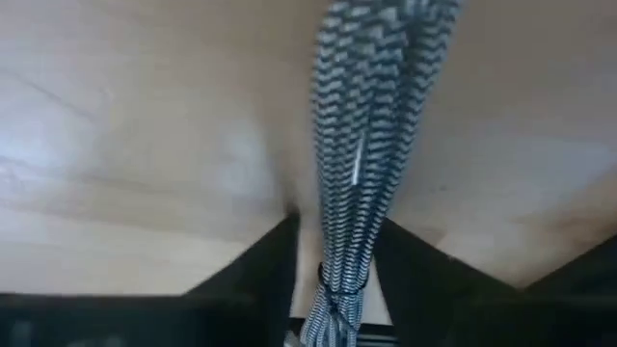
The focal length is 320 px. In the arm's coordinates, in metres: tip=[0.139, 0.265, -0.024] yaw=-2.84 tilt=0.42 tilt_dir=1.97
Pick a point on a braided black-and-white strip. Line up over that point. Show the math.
Braided black-and-white strip: pixel (359, 164)
Spot straight below the gripper: (338, 227)
Offset right in the picture ≈ 0.003 m
Offset up in the picture ≈ 0.030 m
Picture right, in the arm's axes = (cos(yaw), sin(yaw)) = (cos(-2.84), sin(-2.84)) = (-0.955, -0.297)
Picture up, in the arm's axes = (-sin(yaw), cos(yaw)) = (0.297, -0.955)
Move = offset right × picture right + offset up × picture up = 0.003 × (-0.955, -0.297) + 0.030 × (0.297, -0.955) = (0.006, -0.030) m
Target = tip + move = (0.139, 0.265) + (0.006, -0.030) = (0.145, 0.235) m
Distance to move = √(0.006² + (-0.030)²) = 0.031 m
Already lined up (within 0.02 m)? 0.031 ≥ 0.02, so no
